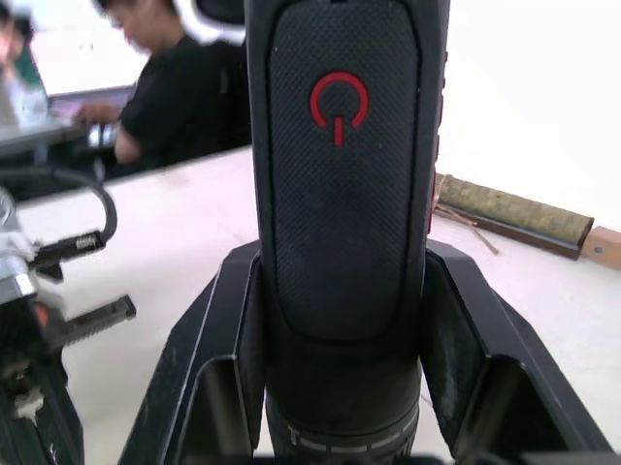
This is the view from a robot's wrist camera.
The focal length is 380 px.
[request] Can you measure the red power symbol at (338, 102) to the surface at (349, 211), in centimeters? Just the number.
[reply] 1.8
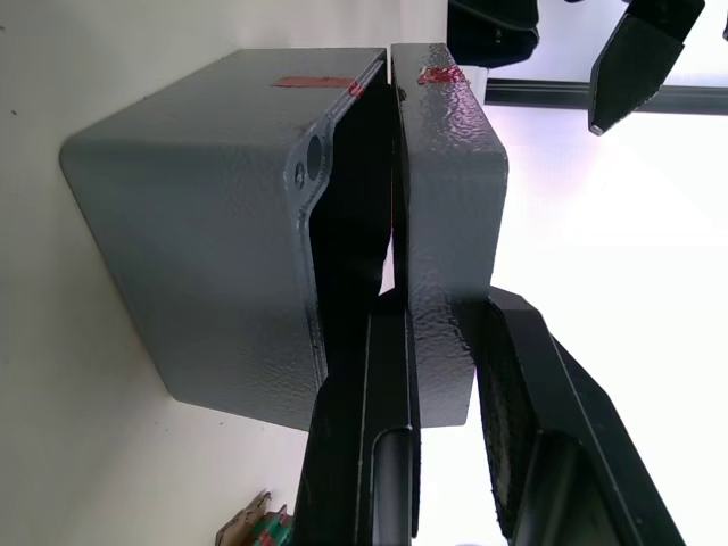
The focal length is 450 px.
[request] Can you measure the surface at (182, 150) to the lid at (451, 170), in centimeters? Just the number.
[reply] 4.2
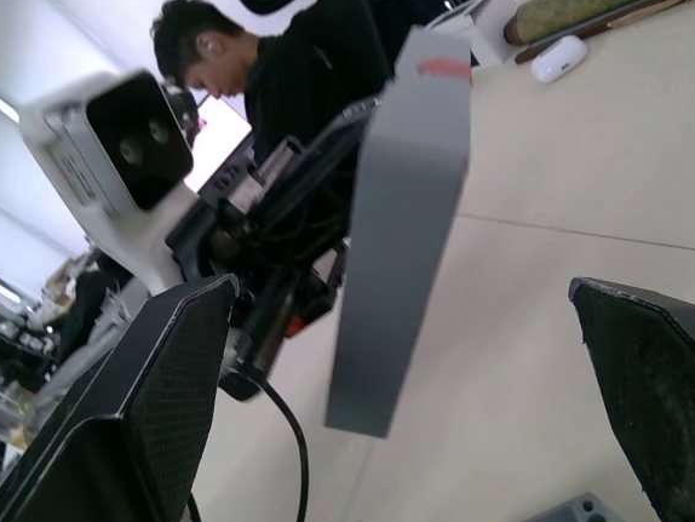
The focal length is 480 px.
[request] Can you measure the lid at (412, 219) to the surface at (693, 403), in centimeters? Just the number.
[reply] 4.8
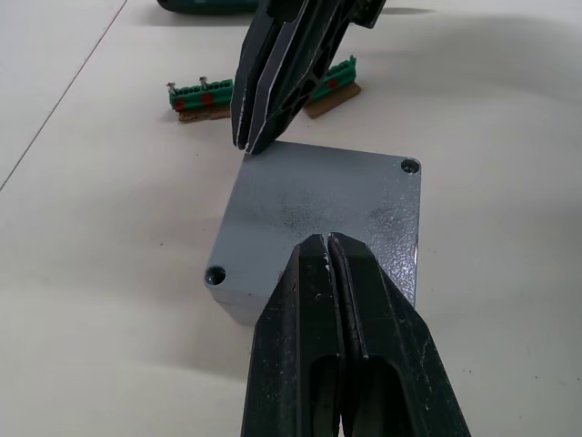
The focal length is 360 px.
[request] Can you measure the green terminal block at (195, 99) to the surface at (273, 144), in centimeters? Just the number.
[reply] 10.9
